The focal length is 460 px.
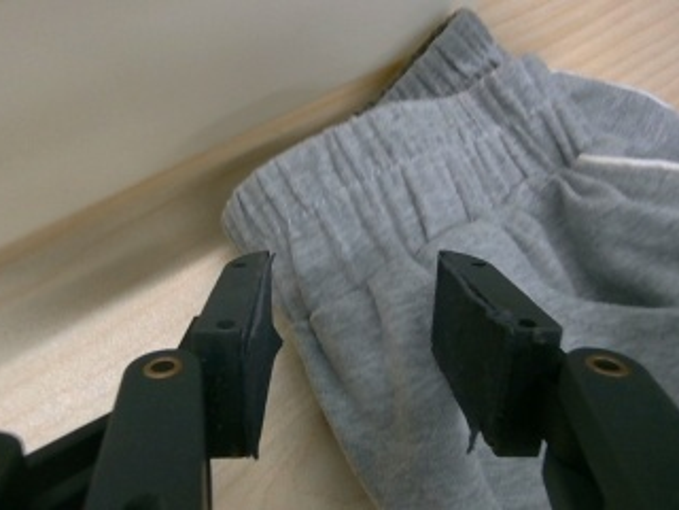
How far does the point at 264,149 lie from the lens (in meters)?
0.178

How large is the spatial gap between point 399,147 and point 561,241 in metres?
0.053

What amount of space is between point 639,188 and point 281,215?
9.4 centimetres

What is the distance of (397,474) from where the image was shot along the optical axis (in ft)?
0.321

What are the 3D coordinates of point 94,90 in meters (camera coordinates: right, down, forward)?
(-0.059, -0.040, 0.107)

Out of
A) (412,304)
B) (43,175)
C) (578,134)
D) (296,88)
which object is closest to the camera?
(412,304)

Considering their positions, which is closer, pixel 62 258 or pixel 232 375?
pixel 232 375

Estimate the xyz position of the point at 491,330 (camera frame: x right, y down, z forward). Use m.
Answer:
(0.025, 0.012, 0.077)

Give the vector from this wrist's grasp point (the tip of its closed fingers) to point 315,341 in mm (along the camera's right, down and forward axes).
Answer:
(-11, 16, 8)

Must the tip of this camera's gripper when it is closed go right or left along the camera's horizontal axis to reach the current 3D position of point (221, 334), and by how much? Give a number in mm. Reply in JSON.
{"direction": "left", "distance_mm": 24}

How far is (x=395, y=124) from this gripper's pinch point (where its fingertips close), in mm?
47

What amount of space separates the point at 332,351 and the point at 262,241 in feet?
0.109

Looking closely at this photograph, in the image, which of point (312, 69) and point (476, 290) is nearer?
point (476, 290)

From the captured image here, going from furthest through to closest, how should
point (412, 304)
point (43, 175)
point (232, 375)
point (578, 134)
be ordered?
1. point (578, 134)
2. point (43, 175)
3. point (412, 304)
4. point (232, 375)

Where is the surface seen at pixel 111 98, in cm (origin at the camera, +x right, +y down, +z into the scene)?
(-5.8, -4.0, 11.3)

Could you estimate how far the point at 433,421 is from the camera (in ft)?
0.313

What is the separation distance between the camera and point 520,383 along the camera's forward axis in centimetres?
7.3

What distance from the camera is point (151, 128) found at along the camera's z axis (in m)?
0.135

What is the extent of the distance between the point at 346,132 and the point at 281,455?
0.098 metres

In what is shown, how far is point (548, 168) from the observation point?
14.3cm

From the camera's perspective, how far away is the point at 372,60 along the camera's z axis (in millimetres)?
186

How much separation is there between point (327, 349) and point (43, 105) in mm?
87

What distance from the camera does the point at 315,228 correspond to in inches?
4.52

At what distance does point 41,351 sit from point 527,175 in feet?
0.516

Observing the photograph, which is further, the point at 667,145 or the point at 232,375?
the point at 667,145

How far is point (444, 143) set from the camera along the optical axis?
0.135 metres

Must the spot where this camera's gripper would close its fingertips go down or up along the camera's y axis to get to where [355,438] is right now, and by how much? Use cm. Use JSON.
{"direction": "down", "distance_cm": 3.5}
